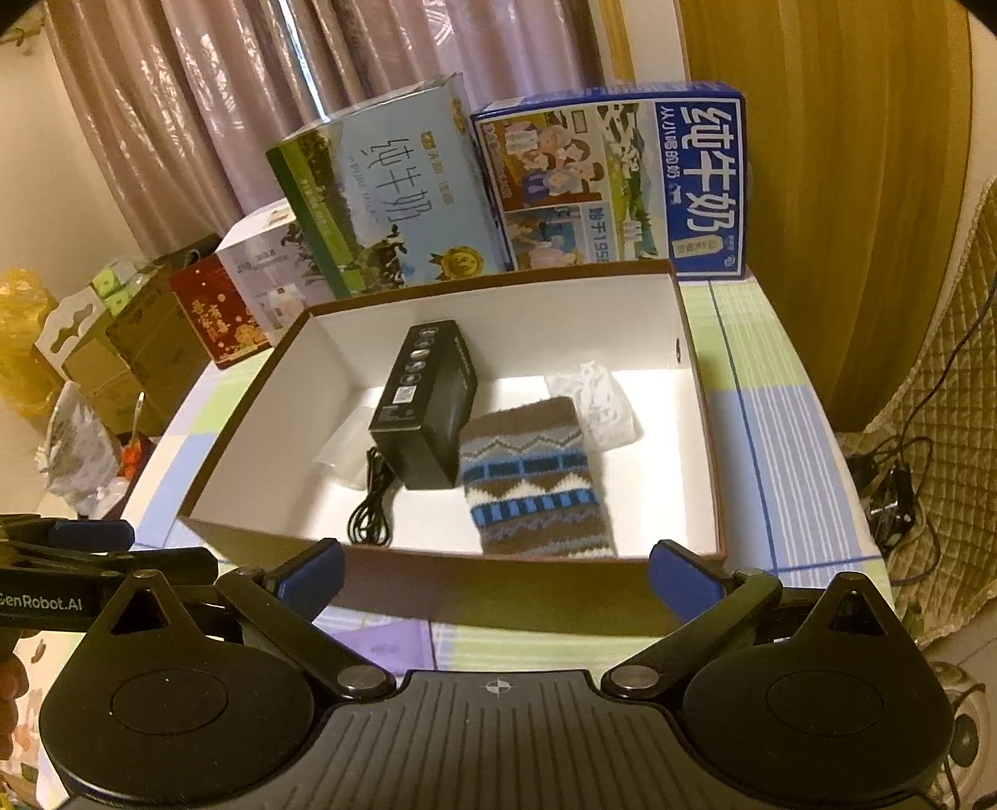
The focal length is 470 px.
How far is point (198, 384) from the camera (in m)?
0.62
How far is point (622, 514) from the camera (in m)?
0.33
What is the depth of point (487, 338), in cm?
41.8
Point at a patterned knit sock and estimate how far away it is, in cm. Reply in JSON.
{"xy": [524, 462], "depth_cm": 32.9}
